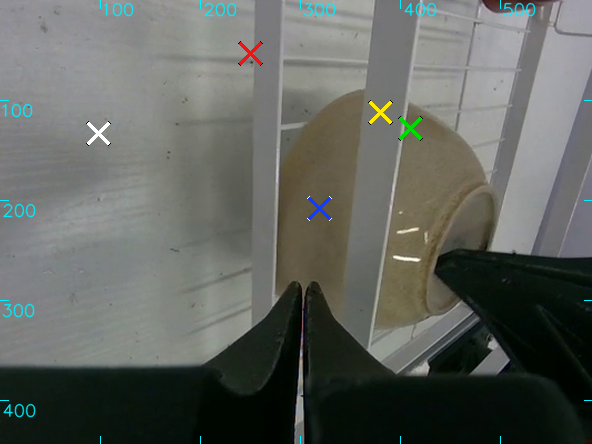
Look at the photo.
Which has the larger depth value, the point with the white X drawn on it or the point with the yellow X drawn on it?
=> the point with the white X drawn on it
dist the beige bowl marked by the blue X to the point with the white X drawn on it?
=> approx. 0.089 metres
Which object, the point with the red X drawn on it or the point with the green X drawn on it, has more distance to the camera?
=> the point with the red X drawn on it
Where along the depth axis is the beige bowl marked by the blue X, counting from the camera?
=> approx. 0.166 metres
